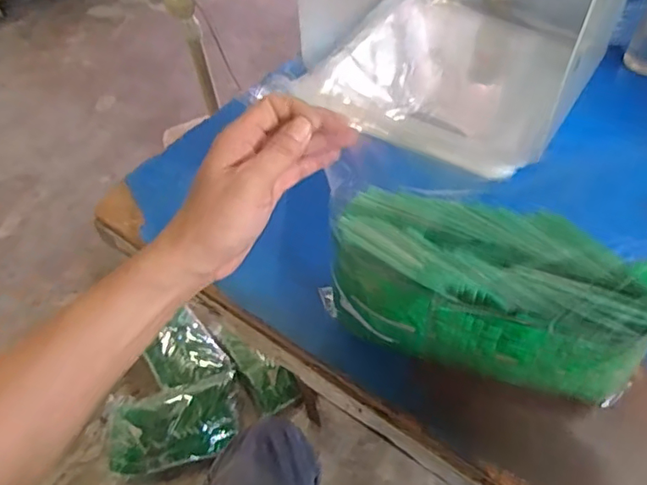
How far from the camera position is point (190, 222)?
345mm

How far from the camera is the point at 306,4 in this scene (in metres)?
0.686

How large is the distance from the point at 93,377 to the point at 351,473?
0.914 meters

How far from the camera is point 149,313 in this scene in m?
0.355

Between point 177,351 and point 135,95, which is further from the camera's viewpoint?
point 135,95

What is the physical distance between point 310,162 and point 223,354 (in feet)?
3.046

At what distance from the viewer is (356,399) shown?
497mm

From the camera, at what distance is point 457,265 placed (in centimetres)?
38.9

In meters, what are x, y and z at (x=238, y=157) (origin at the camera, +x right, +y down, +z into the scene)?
(-0.053, -0.055, 0.348)

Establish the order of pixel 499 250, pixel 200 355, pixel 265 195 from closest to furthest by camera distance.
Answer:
pixel 265 195 → pixel 499 250 → pixel 200 355

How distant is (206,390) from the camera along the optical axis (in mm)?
1172

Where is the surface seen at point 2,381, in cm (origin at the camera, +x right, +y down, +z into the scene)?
(-18.5, 8.0, 33.5)

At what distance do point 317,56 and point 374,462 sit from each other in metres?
0.835

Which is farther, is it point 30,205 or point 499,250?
point 30,205

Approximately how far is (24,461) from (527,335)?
32.6 cm

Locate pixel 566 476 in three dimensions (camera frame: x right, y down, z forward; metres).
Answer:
(0.203, 0.195, 0.435)

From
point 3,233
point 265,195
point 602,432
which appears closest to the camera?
point 265,195

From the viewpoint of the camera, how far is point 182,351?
1254 millimetres

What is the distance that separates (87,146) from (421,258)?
5.058ft

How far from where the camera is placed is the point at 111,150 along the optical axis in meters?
1.658

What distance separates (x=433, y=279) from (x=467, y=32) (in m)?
0.685

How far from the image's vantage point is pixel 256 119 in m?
0.364

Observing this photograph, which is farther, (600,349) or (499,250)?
(499,250)
